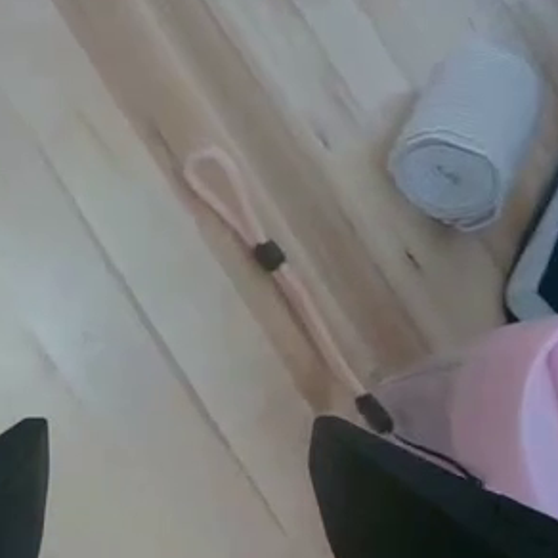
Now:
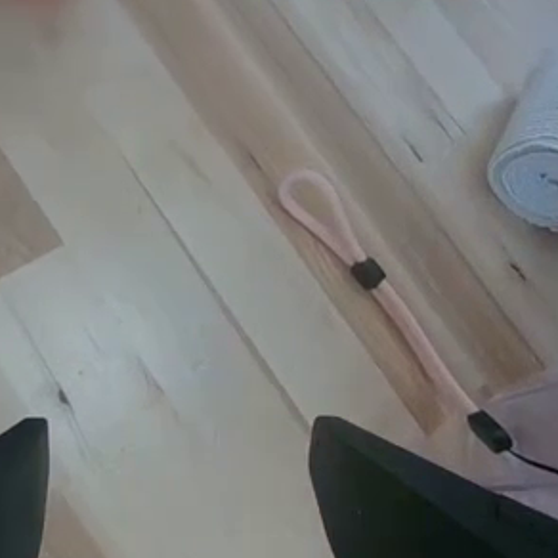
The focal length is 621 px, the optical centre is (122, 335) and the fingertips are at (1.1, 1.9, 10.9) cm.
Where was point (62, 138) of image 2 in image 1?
out of view
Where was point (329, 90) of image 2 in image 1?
[240, 70]
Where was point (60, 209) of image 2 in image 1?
out of view
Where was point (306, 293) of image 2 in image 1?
[207, 272]
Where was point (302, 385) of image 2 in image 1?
[200, 364]
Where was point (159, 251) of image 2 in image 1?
[58, 224]
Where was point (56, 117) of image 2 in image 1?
out of view
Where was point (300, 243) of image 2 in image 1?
[204, 222]
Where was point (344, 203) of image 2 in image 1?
[249, 184]
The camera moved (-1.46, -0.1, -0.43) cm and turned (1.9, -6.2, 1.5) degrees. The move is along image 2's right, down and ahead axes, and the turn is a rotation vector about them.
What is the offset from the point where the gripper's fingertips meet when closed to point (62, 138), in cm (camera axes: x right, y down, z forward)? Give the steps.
Match in image 1: out of view, so can't triangulate
Depth by eye ≈ 25.4 cm
Right of the camera = (x - centre x) × depth / focal length = (62 - 122) × 25.4 / 621 = -2.5 cm
Down from the camera = (y - centre y) × depth / focal length = (138 - 335) × 25.4 / 621 = -8.1 cm
From the fingertips = (right, down, depth) - fingertips = (-2.5, -8.1, 25.4) - (1.1, 1.9, 10.9) = (-3.6, -10.0, 14.5) cm
Between the fingers? no
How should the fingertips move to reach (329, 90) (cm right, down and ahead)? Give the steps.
Match in image 1: (240, 70)
Lens distortion: small
Corrected for the turn = (240, 70) rotated by (-1.9, 6.2, -1.5) degrees = (302, 84)
Shift in x = 302 - 329 = -27 px
Pixels from centre = 302 - 122 = 180 px
Depth = (focal length × move right - pixels from centre × move ahead) / shift = (621 × (-1.46) - 180 × (-0.43)) / (-27) = (-906.66 - (-77.4)) / (-27) = -829.26 / (-27) = 30.7 cm
Right of the camera = (x - centre x) × depth / focal length = (329 - 122) × 30.7 / 621 = 10.2 cm
Down from the camera = (y - centre y) × depth / focal length = (90 - 335) × 30.7 / 621 = -12.1 cm
From the fingertips = (right, down, depth) - fingertips = (10.2, -12.1, 30.7) - (1.1, 1.9, 10.9) = (9.1, -14.0, 19.8) cm
Between the fingers? no
